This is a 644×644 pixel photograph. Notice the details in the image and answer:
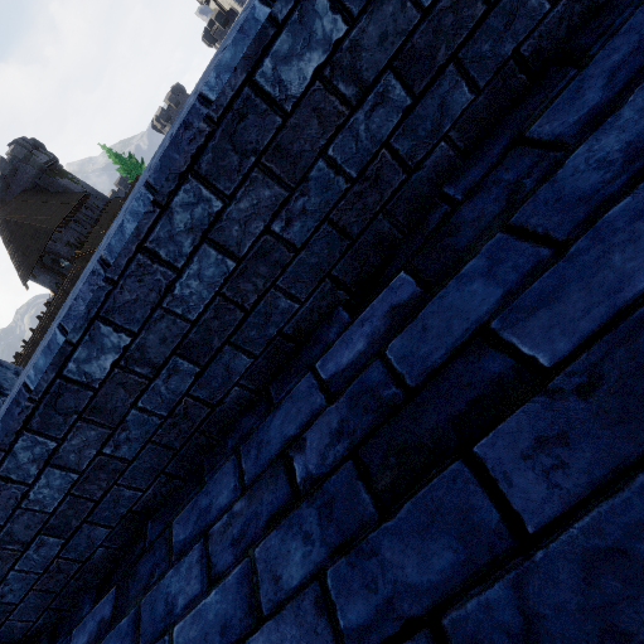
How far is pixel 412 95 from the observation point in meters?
1.66

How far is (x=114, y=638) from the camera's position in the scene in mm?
2058

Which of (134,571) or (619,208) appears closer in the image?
(619,208)

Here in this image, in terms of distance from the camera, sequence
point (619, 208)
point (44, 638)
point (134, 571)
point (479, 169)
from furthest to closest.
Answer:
1. point (44, 638)
2. point (134, 571)
3. point (479, 169)
4. point (619, 208)

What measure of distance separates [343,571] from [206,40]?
245 feet

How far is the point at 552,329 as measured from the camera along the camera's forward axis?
1.19 meters

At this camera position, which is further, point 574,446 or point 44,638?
point 44,638

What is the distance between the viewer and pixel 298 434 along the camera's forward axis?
1814 millimetres

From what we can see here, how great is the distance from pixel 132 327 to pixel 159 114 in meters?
76.6

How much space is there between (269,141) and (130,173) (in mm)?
58892

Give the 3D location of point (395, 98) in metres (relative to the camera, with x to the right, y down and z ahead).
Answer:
(0.28, -0.86, 1.65)

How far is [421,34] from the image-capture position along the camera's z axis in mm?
1572

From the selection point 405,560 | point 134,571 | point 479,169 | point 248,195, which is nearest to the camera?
point 405,560

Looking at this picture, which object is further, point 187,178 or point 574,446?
point 187,178

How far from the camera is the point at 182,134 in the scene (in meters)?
1.51

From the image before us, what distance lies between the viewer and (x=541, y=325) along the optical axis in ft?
4.00

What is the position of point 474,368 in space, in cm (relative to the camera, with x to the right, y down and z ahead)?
(48, 15, 132)

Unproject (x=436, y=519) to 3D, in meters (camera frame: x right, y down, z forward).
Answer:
(0.32, 0.56, 1.13)

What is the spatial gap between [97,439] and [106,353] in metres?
0.55

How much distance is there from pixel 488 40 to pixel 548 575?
180 cm

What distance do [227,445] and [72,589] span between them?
1.70 m

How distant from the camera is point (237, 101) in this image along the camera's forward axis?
149 centimetres

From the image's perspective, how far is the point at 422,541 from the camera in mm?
1124
